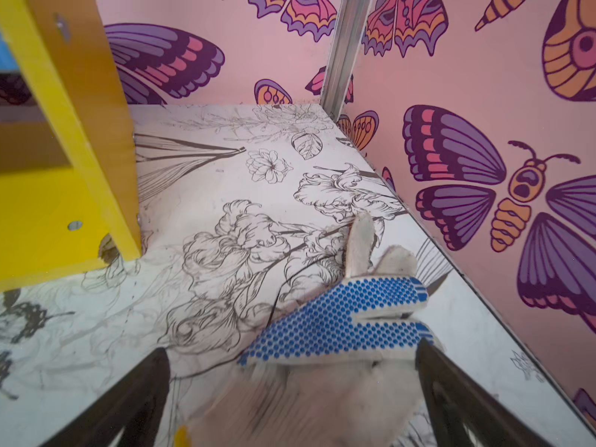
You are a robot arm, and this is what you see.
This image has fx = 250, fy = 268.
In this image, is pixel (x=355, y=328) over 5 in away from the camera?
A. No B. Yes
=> B.
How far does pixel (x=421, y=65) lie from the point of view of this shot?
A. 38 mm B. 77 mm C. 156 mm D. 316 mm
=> D.
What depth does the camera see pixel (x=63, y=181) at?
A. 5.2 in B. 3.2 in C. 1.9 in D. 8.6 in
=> D.
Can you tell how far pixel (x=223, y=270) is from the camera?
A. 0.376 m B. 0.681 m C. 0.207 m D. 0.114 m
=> C.
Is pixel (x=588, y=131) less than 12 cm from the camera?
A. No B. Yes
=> A.
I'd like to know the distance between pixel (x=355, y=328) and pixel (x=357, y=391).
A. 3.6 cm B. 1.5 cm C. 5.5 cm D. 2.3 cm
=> A.
